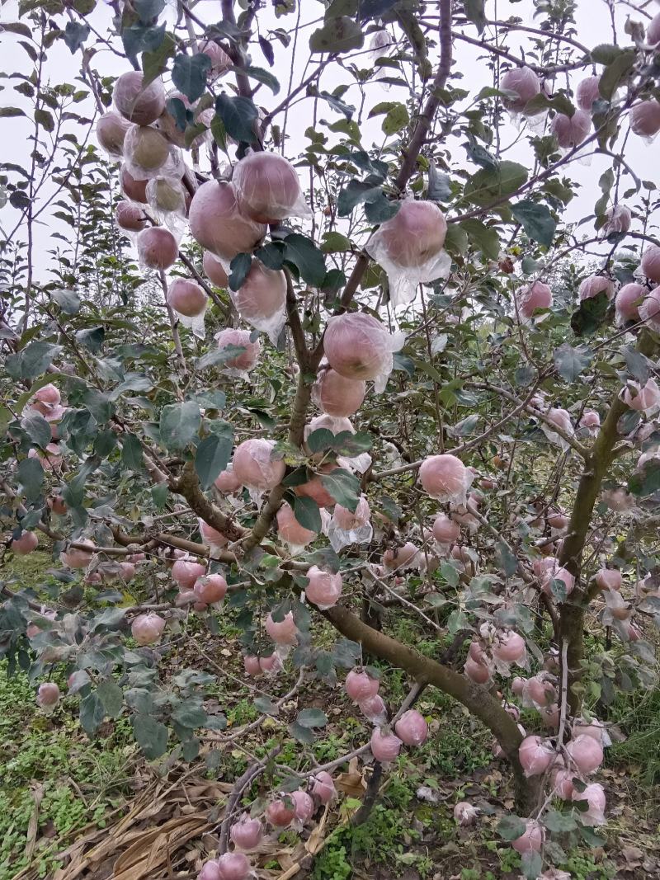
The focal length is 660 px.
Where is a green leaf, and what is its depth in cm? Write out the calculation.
Pixel: (496, 182)
Edge pixels: (464, 195), (526, 169)
Span in pixels = √((526 − 464)² + (195 − 169)²) = 67 px
Actual span ≈ 7.5 cm
Depth = focal length × actual span / span in pixels = 660 × 7.5 / 67 = 73.9 cm
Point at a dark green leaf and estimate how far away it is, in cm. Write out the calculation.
Pixel: (212, 458)
Edge pixels: (201, 487), (223, 434)
Span in pixels = √((223 − 201)² + (487 − 434)²) = 57 px
Actual span ≈ 7.2 cm
Depth = focal length × actual span / span in pixels = 660 × 7.2 / 57 = 83.4 cm
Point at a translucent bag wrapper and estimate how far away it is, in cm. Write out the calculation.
Pixel: (411, 248)
Edge pixels: (395, 307), (421, 201)
Span in pixels = √((421 − 395)² + (307 − 201)²) = 109 px
Actual span ≈ 11.9 cm
Depth = focal length × actual span / span in pixels = 660 × 11.9 / 109 = 72.1 cm
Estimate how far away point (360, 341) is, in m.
0.745
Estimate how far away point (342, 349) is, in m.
0.751
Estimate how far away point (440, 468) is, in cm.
115.6
